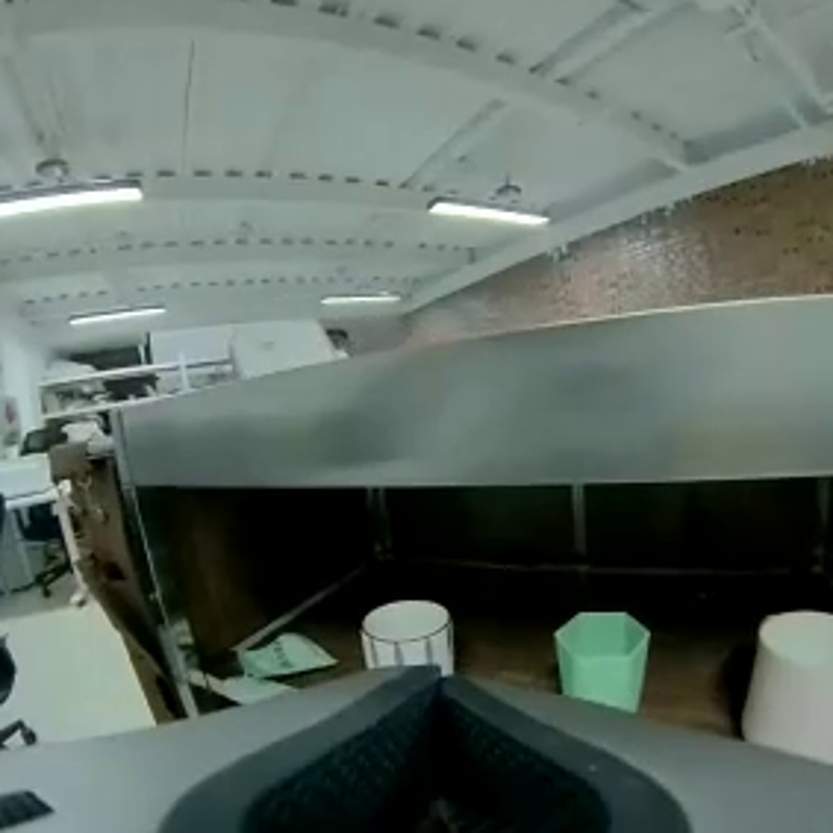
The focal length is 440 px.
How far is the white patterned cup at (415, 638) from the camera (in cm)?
36.0
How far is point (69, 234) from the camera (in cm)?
299.6
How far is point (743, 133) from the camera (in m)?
2.66
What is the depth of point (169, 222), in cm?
339.0
